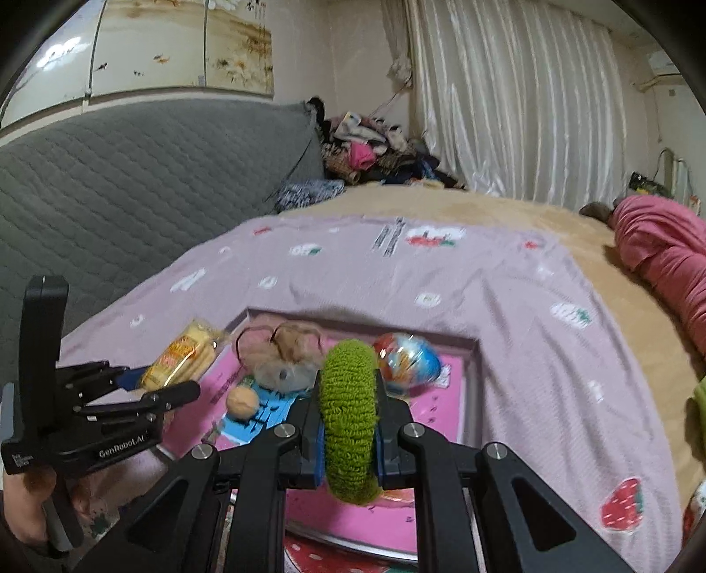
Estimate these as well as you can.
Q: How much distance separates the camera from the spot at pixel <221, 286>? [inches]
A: Somewhere near 19.0 in.
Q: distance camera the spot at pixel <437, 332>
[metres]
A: The spot at pixel <437, 332> sits about 0.292 m away.
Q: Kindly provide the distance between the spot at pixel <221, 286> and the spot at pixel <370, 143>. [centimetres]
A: Looks like 155.0 cm.
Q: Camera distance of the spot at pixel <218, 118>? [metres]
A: The depth is 0.793 m.
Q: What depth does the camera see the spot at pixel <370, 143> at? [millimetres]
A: Around 1556 mm.
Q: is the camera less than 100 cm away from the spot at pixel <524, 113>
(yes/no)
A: no
